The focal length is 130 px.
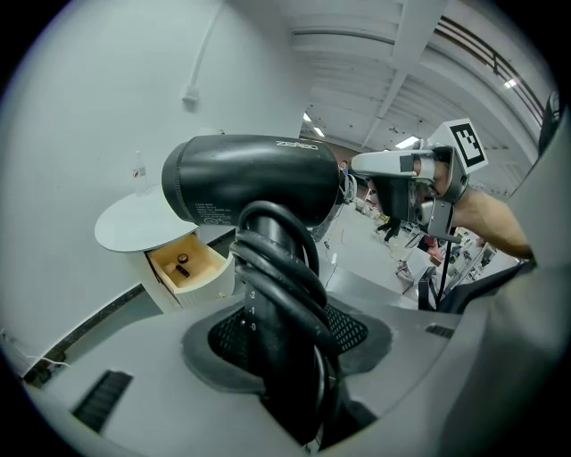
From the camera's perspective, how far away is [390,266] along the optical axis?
7.050 ft

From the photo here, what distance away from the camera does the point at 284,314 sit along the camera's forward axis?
71 mm

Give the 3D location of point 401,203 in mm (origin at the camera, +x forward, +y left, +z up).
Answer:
(139, -150, 34)

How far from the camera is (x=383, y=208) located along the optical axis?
0.159 meters

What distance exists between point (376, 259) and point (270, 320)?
2.840 metres

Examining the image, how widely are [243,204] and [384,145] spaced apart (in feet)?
17.198

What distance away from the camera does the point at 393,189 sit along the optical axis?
0.139m

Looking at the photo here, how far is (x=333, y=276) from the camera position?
137.1 centimetres

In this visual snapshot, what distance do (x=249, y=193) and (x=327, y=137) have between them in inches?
235.26

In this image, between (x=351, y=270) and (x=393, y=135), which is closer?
(x=351, y=270)

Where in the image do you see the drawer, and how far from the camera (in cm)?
(184, 264), 51.8 cm

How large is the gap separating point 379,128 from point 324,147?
4.225 m

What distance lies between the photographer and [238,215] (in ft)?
0.337

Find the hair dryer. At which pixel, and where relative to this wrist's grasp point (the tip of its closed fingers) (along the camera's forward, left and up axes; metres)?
[259, 179], offset (-0.019, 0.026, 0.088)

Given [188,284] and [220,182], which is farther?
[188,284]

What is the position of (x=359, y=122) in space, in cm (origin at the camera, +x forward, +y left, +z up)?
(278.4, -198.6, 286.1)

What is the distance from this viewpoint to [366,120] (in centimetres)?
250.4

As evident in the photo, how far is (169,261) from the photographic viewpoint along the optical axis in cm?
48.0

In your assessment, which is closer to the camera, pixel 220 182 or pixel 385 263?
pixel 220 182
